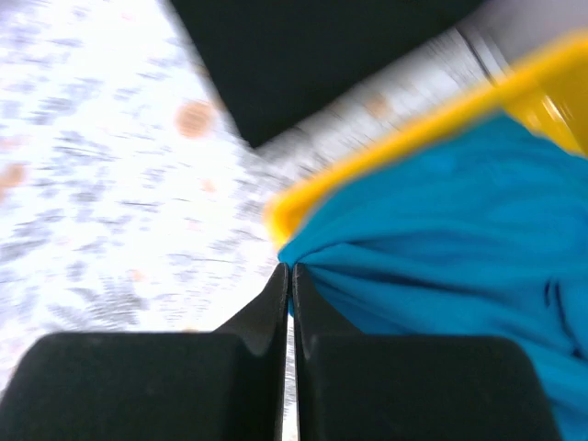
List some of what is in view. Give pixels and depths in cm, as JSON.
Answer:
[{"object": "teal-blue t-shirt", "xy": [441, 248], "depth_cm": 18.8}]

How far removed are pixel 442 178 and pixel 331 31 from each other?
0.14m

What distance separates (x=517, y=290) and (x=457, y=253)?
0.04m

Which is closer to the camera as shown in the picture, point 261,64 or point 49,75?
point 261,64

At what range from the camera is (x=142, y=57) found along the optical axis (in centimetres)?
36.3

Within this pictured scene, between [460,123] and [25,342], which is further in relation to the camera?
[25,342]

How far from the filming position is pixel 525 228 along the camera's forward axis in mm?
201

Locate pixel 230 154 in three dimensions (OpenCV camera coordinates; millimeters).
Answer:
(-60, -65, 338)

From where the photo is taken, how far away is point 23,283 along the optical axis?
39.0 centimetres

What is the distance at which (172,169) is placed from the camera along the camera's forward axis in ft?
1.15

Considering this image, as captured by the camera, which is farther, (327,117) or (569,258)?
(327,117)

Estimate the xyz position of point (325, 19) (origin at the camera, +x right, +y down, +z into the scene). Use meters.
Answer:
(0.023, -0.152, 0.267)

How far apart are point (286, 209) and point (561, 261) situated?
169mm

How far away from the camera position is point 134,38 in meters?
0.37

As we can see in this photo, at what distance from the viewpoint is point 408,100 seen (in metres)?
0.30

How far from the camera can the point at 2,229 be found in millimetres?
400

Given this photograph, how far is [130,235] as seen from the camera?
360mm

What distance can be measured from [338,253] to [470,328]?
0.252 ft
